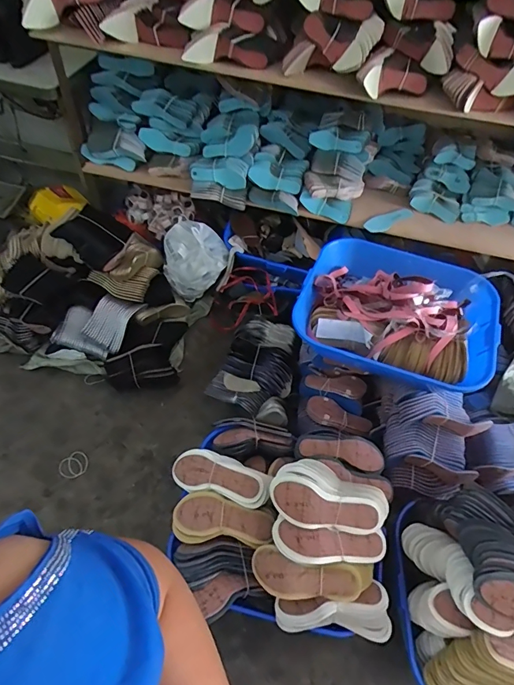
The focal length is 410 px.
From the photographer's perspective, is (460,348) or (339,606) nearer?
(339,606)

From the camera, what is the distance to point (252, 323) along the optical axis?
5.811 feet

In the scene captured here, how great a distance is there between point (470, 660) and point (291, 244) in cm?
148.0

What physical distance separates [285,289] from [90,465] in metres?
1.074

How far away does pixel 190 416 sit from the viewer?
1.602 meters

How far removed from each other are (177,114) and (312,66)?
27.26 inches

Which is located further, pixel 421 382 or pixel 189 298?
pixel 189 298

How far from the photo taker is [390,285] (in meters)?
1.390

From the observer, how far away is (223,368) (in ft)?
5.265

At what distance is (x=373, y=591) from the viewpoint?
102.8 centimetres

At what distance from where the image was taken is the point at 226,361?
1.603 m

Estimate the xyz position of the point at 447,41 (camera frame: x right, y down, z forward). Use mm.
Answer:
(568, -896, 1223)

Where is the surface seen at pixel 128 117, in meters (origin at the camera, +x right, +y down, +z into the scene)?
(-0.593, -1.038, 1.894)

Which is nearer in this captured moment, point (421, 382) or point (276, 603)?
point (276, 603)

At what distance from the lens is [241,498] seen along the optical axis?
1084 millimetres

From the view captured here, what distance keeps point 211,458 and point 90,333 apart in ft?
2.601

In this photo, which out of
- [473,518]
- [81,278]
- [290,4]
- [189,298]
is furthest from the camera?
[189,298]

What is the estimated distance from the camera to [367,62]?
1.233m

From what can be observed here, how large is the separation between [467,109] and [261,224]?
895mm

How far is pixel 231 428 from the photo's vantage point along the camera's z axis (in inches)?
54.15

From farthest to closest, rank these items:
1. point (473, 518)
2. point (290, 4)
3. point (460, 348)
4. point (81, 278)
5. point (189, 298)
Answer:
1. point (189, 298)
2. point (81, 278)
3. point (290, 4)
4. point (460, 348)
5. point (473, 518)

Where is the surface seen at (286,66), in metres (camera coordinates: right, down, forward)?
(0.096, -0.891, 1.326)

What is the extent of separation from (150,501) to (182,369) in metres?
0.574
